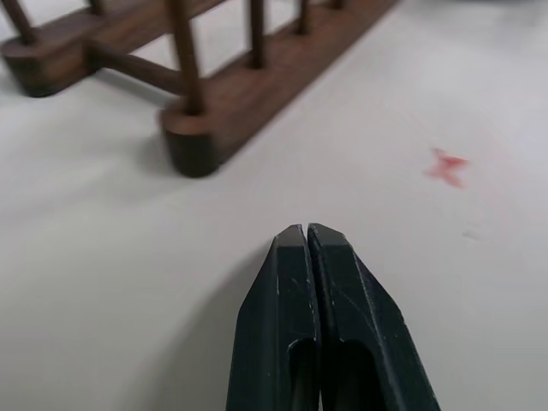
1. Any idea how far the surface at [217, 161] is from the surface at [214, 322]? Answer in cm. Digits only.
5.6
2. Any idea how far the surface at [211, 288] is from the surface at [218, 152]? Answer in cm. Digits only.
4.8
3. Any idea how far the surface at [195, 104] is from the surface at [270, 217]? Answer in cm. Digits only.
4.3
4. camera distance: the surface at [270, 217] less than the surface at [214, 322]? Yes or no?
No
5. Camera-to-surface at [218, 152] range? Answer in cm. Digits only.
11.5
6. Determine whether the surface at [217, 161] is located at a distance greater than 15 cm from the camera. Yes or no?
No
